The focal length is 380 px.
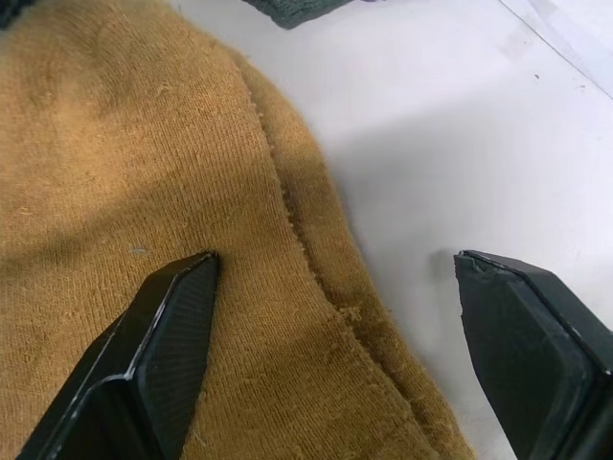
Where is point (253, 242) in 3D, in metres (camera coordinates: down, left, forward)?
(0.003, 0.012, 0.097)

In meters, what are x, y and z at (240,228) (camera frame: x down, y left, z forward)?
(0.000, 0.016, 0.098)

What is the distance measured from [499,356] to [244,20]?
0.13 meters

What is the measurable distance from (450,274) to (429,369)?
0.03m

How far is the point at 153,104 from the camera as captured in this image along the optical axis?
0.10 meters

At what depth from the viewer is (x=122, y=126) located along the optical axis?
10.3 centimetres

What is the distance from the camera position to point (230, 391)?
0.09m

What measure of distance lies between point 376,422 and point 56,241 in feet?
0.29

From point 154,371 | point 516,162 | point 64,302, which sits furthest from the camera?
point 516,162

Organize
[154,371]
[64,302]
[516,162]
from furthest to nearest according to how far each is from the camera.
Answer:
1. [516,162]
2. [64,302]
3. [154,371]

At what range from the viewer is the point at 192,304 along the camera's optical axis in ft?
0.26

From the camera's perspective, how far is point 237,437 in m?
0.08

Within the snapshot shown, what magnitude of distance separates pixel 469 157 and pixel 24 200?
13.2 centimetres

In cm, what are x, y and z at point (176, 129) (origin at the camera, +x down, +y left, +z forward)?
(-2.7, 3.3, 10.0)

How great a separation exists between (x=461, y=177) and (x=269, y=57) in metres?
0.08

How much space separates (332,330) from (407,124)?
7.4 centimetres

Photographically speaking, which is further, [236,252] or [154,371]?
[236,252]

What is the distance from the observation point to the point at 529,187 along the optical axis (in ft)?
0.39

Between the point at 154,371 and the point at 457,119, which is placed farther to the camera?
the point at 457,119

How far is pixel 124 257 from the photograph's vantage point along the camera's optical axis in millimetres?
96

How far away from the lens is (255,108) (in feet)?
0.34

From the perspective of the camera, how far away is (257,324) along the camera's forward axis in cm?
9.0

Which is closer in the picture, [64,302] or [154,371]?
[154,371]
